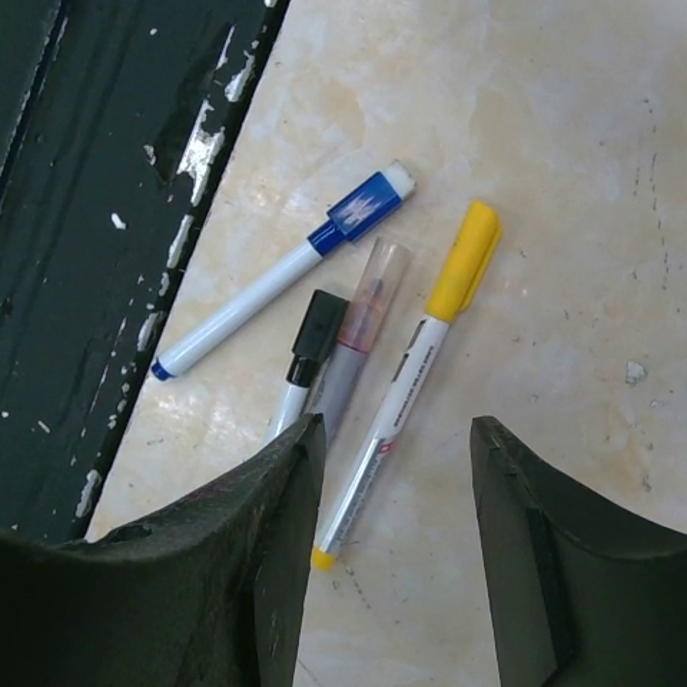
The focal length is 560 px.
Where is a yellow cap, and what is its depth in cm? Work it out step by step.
Position in the image: (478, 235)
Endpoints: (441, 319), (490, 209)
Apparent span = sqrt((490 - 441)^2 + (319 - 209)^2) = 120 px
Physical span ≈ 4.1 cm
Distance from the camera = focal length * physical span / apparent span = 560 * 4.1 / 120 = 19.1 cm
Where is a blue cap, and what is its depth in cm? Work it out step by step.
Position in the image: (374, 201)
Endpoints: (313, 247), (391, 186)
Apparent span = sqrt((391 - 313)^2 + (247 - 186)^2) = 99 px
Physical span ≈ 3.3 cm
Distance from the camera = focal length * physical span / apparent span = 560 * 3.3 / 99 = 18.7 cm
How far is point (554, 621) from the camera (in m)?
0.068
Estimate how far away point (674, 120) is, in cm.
19.9
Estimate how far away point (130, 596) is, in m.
0.046
